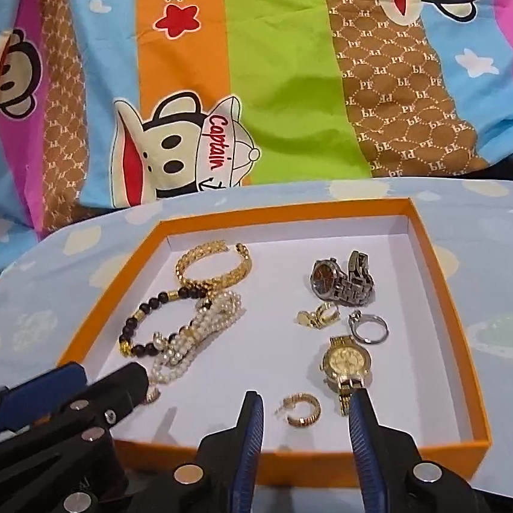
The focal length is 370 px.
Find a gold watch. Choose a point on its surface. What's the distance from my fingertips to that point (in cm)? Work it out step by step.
Where the fingertips would meet: pixel (307, 414), depth ≈ 12.9 cm
Gold watch: pixel (347, 362), depth ≈ 17.5 cm
Ahead = object depth - fingertip depth = 17.5 - 12.9 = 4.6 cm
Right of the fingertips ≈ 1.9 cm
Down from the fingertips ≈ -1.3 cm
Straight-line distance = sqrt(ahead^2 + right^2 + down^2) = sqrt(4.6^2 + 1.9^2 + (-1.3)^2) = 5.1 cm
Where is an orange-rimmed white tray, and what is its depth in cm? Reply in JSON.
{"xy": [424, 389], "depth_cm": 17.4}
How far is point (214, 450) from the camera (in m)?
0.089
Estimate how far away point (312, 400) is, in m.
0.175
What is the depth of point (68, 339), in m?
0.241
